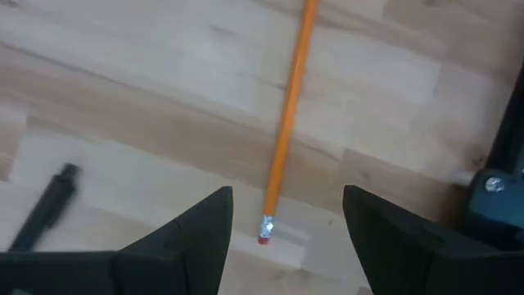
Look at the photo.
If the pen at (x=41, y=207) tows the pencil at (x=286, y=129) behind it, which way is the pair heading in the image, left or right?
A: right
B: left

B

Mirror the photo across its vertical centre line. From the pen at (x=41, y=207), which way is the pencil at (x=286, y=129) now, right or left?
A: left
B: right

A

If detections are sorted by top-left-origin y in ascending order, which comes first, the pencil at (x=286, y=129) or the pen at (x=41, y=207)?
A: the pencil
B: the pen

A

